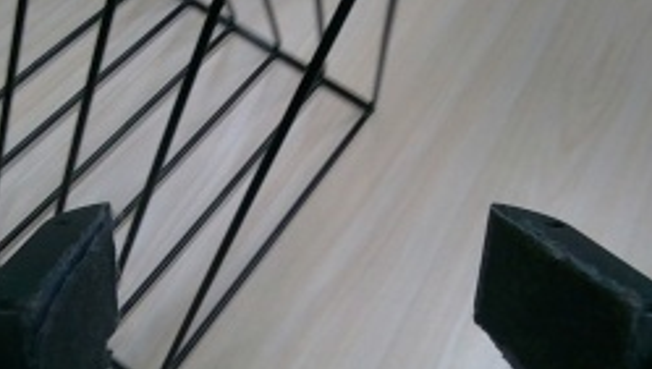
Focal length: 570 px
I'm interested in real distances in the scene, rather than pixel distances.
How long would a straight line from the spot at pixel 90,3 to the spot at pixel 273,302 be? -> approximately 0.208 m
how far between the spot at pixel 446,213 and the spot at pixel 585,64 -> approximately 0.156 m
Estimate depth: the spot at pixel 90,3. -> approximately 0.324 m
